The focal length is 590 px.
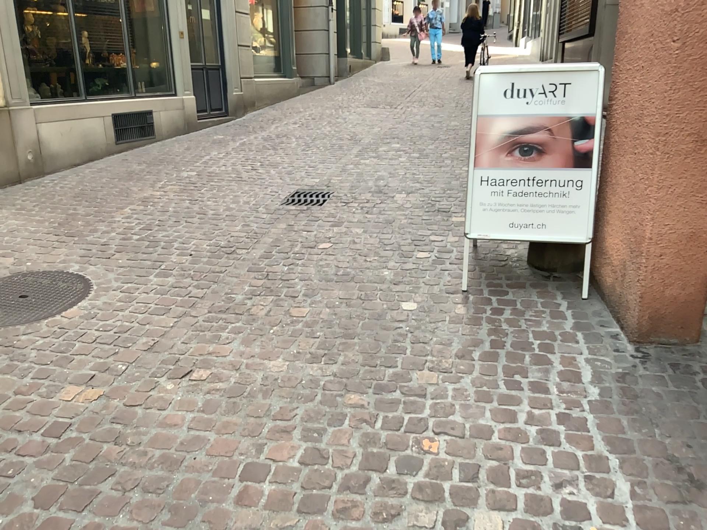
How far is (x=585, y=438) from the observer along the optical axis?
204 centimetres

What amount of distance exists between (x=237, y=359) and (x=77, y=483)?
85cm

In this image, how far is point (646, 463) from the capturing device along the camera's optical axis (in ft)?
6.28

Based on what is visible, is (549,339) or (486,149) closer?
(549,339)

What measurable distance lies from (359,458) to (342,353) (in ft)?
2.26

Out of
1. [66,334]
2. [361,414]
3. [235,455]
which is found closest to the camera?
[235,455]

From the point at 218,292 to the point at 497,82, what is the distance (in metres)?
1.87

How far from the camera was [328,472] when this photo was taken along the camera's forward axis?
1.96 meters

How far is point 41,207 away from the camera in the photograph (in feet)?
15.7

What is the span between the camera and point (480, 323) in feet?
9.25

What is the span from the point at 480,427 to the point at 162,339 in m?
1.57

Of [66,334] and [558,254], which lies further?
[558,254]

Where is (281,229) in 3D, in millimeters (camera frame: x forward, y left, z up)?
(4270, 477, 262)

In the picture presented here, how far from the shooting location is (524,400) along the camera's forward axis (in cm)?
225

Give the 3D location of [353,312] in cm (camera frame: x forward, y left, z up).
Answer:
(300, -3, -24)

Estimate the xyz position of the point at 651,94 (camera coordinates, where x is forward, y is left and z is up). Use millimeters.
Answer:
(2400, -1238, 698)

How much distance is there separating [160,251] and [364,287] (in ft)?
4.95

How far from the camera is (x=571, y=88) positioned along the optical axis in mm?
2930

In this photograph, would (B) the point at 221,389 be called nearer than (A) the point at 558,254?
Yes

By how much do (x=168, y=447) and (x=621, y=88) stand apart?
2476mm

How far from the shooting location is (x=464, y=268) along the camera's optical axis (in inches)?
136

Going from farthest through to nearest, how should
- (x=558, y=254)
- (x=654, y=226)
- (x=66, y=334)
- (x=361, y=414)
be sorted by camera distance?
(x=558, y=254) > (x=66, y=334) > (x=654, y=226) > (x=361, y=414)

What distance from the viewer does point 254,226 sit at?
434 cm
